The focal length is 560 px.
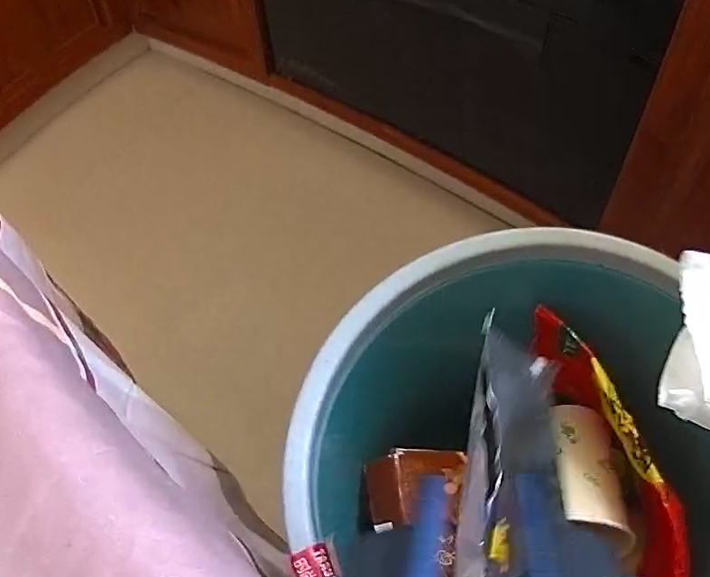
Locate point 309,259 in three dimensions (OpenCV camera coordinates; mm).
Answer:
(-67, -44, 820)

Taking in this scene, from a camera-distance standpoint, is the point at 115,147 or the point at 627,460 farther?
the point at 115,147

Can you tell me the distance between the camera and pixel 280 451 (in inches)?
26.17

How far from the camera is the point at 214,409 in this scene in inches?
27.77

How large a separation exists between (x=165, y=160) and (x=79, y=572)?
936mm

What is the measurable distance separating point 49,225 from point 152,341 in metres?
0.38

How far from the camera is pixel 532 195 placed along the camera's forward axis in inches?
26.78

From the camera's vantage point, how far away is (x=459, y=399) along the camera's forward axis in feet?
1.09

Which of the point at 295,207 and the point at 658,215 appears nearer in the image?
the point at 658,215

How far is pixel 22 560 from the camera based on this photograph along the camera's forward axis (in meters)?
0.14

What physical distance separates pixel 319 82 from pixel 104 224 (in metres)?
0.44

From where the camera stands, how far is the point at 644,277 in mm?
242

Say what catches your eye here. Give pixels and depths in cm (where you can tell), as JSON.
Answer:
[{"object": "snack wrapper", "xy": [492, 558]}, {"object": "bin", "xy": [309, 399], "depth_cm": 21.9}]

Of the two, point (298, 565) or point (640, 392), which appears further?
point (640, 392)

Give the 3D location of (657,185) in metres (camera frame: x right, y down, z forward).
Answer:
(0.311, -0.118, 0.516)

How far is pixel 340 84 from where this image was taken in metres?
0.81

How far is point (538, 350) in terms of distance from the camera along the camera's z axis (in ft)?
1.00

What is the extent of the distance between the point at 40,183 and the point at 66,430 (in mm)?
1033
